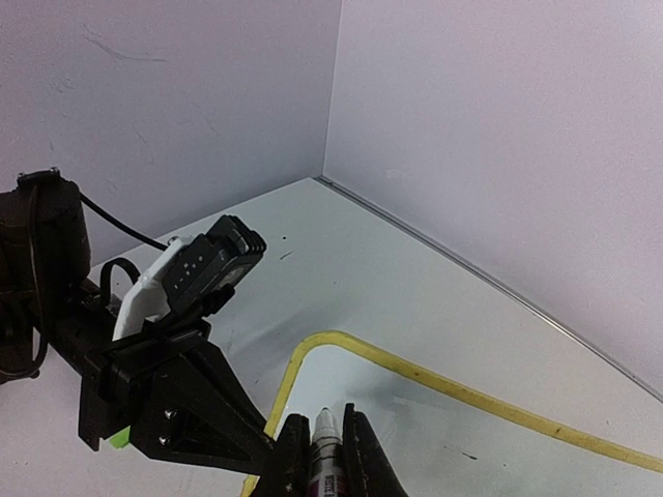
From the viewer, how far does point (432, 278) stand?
1.613 ft

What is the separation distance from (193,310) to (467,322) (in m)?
0.366

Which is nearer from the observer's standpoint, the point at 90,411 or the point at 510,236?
the point at 90,411

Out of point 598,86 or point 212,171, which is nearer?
point 598,86

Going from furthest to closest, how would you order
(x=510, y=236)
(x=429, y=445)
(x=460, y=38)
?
(x=510, y=236) > (x=460, y=38) > (x=429, y=445)

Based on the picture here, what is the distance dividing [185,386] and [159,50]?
1.352ft

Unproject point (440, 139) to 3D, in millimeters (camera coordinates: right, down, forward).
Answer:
(178, -169, 511)

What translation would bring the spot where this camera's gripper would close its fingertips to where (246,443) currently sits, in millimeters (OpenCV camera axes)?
(-42, 47, 65)

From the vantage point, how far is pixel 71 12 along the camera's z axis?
268 mm

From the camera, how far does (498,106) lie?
16.54 inches

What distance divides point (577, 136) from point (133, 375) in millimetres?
502

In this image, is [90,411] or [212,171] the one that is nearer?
[90,411]

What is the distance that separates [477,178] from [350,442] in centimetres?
49.3

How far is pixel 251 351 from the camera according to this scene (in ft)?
1.205

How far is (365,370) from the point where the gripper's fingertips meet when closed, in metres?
0.066

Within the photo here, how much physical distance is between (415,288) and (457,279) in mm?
74

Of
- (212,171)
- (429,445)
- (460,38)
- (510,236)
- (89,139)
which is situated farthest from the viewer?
(212,171)

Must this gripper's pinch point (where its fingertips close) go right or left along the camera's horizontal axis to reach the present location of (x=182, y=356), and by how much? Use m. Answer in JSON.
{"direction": "left", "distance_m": 0.080}

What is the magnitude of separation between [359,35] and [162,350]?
569mm

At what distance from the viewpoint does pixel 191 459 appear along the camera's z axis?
0.535ft

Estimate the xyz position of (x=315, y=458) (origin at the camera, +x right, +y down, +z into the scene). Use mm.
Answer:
(-2, 50, 75)

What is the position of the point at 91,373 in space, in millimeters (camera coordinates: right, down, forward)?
(-112, 60, 140)

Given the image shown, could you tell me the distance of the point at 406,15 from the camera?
17.86 inches

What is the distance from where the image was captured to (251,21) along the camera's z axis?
0.439 metres

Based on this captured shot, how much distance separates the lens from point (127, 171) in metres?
0.431

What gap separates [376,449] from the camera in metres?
0.072

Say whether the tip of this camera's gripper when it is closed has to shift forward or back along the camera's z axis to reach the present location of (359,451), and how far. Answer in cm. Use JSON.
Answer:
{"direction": "back", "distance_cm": 2.2}
